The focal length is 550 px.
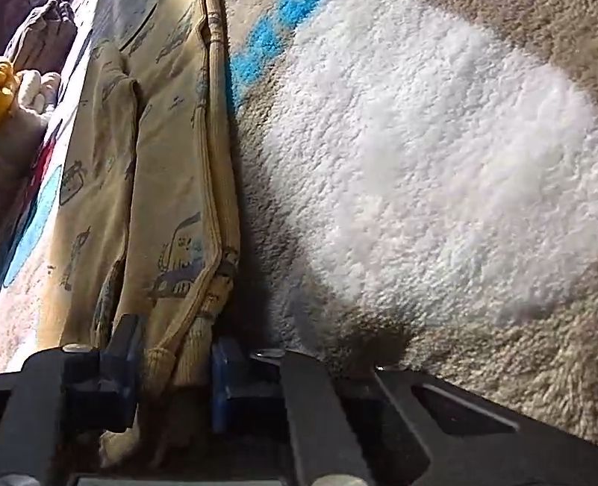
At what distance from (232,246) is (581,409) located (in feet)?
0.322

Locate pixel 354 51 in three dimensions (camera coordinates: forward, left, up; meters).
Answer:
(0.148, -0.017, 0.052)

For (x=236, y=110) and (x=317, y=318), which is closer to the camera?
(x=317, y=318)

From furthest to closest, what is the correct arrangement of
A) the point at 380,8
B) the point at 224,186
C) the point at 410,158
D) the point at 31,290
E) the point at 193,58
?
the point at 31,290 > the point at 193,58 > the point at 224,186 > the point at 380,8 > the point at 410,158

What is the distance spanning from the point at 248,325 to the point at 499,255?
65 mm

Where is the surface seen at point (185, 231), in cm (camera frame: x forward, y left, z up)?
(16.7, 3.4, 0.4)

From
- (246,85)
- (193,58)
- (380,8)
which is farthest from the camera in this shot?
(193,58)

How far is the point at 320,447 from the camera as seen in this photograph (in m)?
0.070

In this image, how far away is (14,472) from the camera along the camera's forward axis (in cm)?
5.6

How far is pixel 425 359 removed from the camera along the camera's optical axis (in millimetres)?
100

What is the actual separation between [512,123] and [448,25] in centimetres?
3.5

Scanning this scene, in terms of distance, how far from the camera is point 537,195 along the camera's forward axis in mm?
93

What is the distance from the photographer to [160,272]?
0.545ft

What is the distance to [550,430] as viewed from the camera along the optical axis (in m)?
0.074

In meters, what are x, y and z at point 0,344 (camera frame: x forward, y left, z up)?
(0.346, 0.205, -0.075)

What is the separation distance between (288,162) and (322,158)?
15 mm

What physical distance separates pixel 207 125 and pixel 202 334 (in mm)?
87

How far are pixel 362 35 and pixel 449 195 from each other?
0.062 metres

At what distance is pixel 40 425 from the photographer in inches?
2.62

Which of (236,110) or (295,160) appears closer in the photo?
(295,160)

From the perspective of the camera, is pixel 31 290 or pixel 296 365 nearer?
pixel 296 365

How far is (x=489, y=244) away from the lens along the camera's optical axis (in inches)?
3.85

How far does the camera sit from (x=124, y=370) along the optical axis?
3.86 inches
